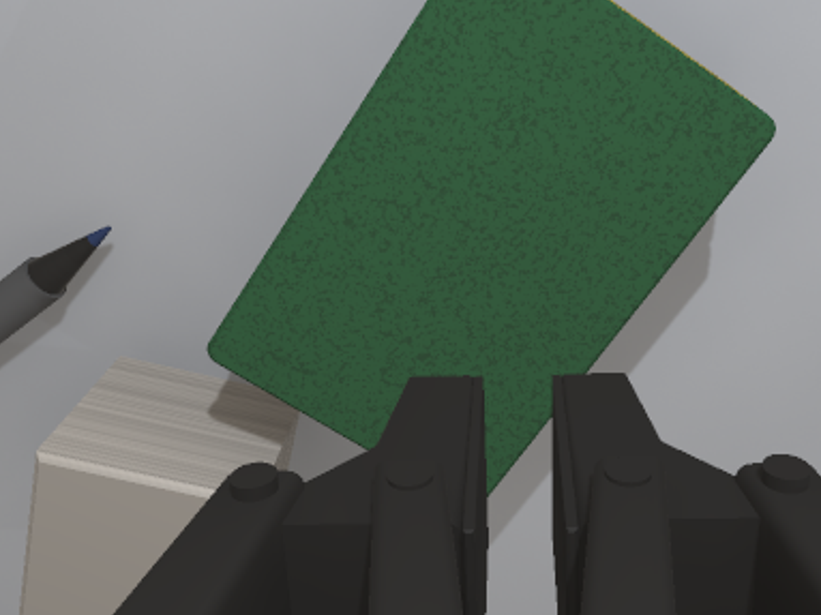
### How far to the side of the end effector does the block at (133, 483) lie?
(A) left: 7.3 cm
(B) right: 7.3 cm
(A) left: 7.3 cm

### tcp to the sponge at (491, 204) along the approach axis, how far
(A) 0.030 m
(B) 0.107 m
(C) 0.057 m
(C) 0.057 m

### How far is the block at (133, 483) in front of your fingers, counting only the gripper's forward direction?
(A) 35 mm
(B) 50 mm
(B) 50 mm

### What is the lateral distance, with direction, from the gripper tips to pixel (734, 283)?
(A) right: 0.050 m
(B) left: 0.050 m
(A) right: 0.050 m

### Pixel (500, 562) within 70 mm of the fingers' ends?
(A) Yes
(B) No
(B) No

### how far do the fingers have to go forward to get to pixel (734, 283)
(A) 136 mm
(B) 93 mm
(B) 93 mm

